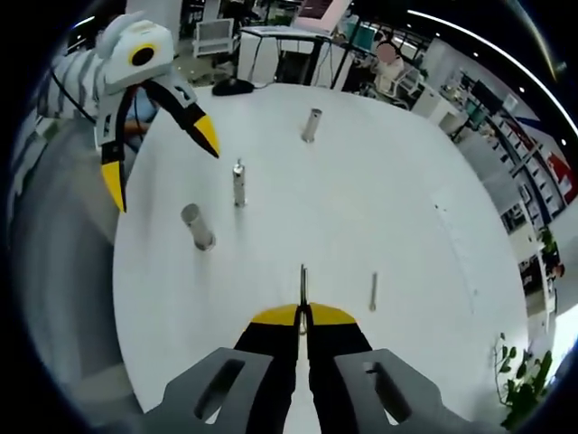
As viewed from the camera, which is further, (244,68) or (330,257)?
(244,68)

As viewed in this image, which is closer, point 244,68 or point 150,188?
point 150,188

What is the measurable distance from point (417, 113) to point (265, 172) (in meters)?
3.38

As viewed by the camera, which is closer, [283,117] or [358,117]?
[283,117]

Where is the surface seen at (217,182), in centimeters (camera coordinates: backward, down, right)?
(-25.0, -5.4, -11.5)

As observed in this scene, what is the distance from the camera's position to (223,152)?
28.1 cm

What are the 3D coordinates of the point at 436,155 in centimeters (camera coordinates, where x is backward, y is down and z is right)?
(-48.6, -21.3, 45.6)

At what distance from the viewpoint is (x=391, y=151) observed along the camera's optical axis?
15.75 inches

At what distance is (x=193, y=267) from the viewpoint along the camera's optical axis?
0.618ft

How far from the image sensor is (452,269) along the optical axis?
270mm

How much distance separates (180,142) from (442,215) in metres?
0.55

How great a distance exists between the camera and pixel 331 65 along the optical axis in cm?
143.2

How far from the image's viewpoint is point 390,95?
178.0 cm

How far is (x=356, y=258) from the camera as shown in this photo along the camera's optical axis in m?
0.24

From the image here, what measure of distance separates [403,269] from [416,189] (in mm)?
200

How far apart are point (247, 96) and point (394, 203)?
1.365ft

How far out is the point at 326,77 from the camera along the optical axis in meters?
1.55
